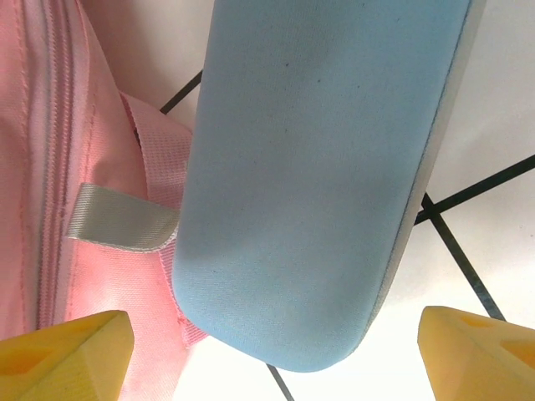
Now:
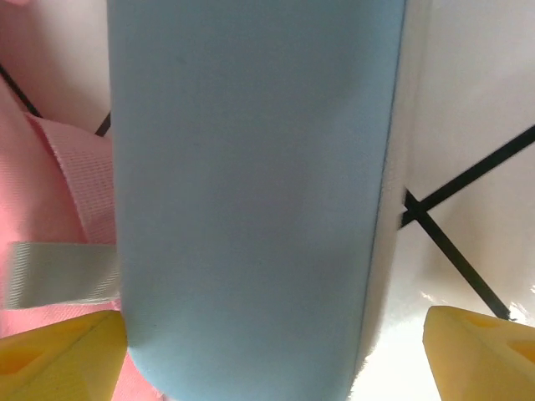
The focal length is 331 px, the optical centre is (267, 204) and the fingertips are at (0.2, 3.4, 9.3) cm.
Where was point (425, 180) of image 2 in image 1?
[443, 187]
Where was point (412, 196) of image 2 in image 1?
[429, 199]
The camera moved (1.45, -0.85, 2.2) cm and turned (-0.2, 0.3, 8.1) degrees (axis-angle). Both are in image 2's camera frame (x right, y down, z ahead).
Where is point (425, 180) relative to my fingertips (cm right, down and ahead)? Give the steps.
In image 1: (443, 187)
Lens distortion: small
Without the rotation = (443, 187) rotated by (0.2, -0.3, -8.1) degrees = (437, 161)
Parallax in y = 161 - 180 = -19 px
Pixels from centre = 161 - 204 = -43 px
Depth = (focal length × move down - pixels from centre × move ahead) / parallax = (331 × (-0.85) - (-43) × 2.2) / (-19) = (-281.35 - (-94.6)) / (-19) = -186.75 / (-19) = 9.8 cm
Right of the camera = (x - centre x) × depth / focal length = (425 - 267) × 9.8 / 331 = 4.7 cm
Down from the camera = (y - centre y) × depth / focal length = (180 - 204) × 9.8 / 331 = -0.7 cm
Offset = (right, down, depth) - fingertips = (4.7, -0.7, 9.8) - (0.2, 3.4, 9.3) = (4.5, -4.1, 0.5) cm
Between the fingers? no
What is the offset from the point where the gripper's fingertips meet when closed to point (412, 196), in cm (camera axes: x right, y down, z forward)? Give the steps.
In image 1: (429, 199)
Lens distortion: small
Without the rotation = (429, 199) rotated by (0.2, -0.3, -8.1) degrees = (424, 175)
Parallax in y = 175 - 196 = -21 px
Pixels from centre = 175 - 204 = -29 px
Depth = (focal length × move down - pixels from centre × move ahead) / parallax = (331 × (-0.85) - (-29) × 2.2) / (-21) = (-281.35 - (-63.8)) / (-21) = -217.55 / (-21) = 10.4 cm
Right of the camera = (x - centre x) × depth / focal length = (412 - 267) × 10.4 / 331 = 4.6 cm
Down from the camera = (y - centre y) × depth / focal length = (196 - 204) × 10.4 / 331 = -0.3 cm
Offset = (right, down, depth) - fingertips = (4.6, -0.3, 10.4) - (0.2, 3.4, 9.3) = (4.4, -3.7, 1.1) cm
Between the fingers? no
